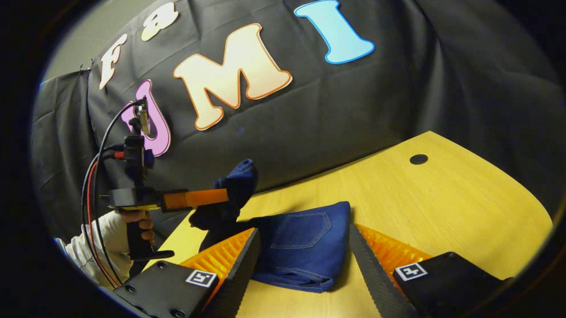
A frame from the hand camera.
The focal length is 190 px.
[INFO] depth at the folded jeans @ (301, 247): 309 mm.
[INFO] est. distance the folded jeans @ (301, 247) to the spot at (238, 237): 227 mm.
[INFO] the spot at (362, 34) z-depth: 390 mm.
[INFO] the spot at (320, 75) camera distance: 471 mm.
[INFO] the spot at (338, 90) depth estimate: 486 mm.
[INFO] the spot at (331, 24) depth estimate: 390 mm.
[INFO] the spot at (362, 34) to the spot at (338, 90) dist: 229 mm.
